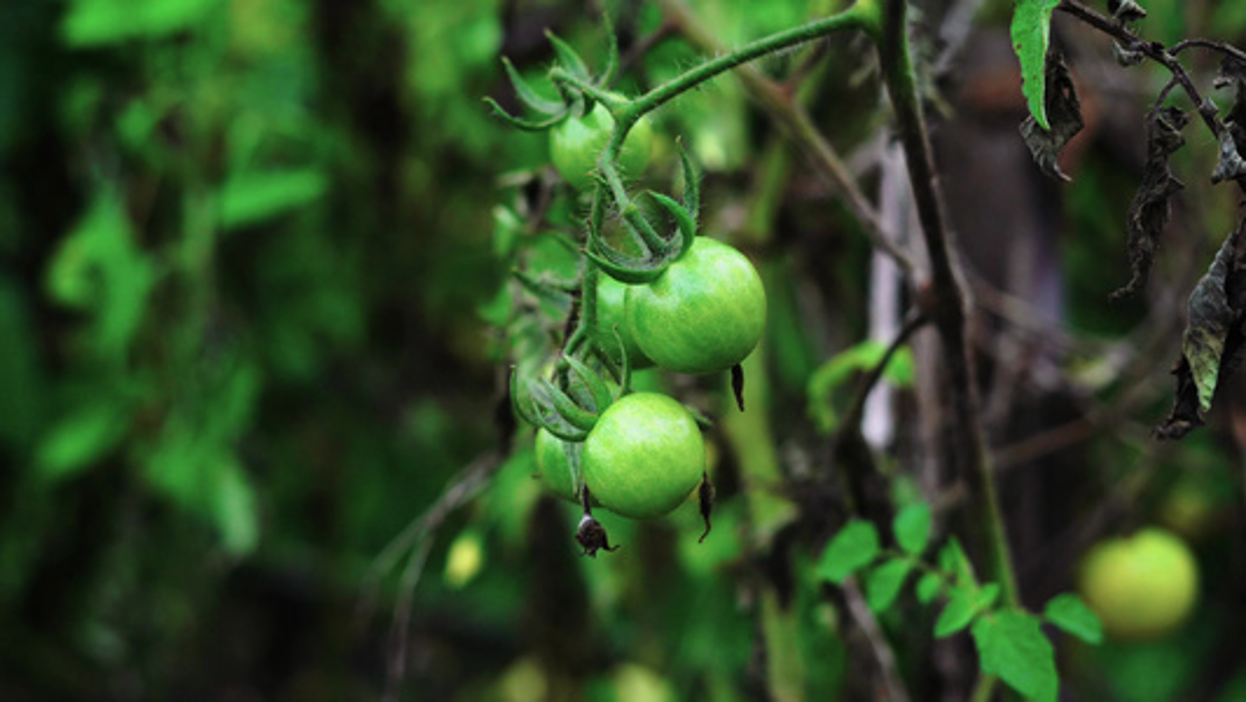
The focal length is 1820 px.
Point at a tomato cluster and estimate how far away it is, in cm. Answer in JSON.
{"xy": [644, 335], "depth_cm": 41.3}
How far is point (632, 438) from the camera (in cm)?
40.6
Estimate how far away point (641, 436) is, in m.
0.406
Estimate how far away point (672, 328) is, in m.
0.406
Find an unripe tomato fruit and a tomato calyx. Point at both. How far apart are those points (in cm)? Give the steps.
Unripe tomato fruit: at (700, 310), depth ≈ 40.4 cm
Tomato calyx: at (646, 232), depth ≈ 41.1 cm
Difference across the image ≈ 2.1 cm
Depth difference = 41.1 − 40.4 = 0.7 cm
Distance = √(difference across the image² + depth difference²) = √(2.1² + 0.7²) = 2.2 cm
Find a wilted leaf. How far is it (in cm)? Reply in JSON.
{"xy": [1153, 195], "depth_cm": 41.2}
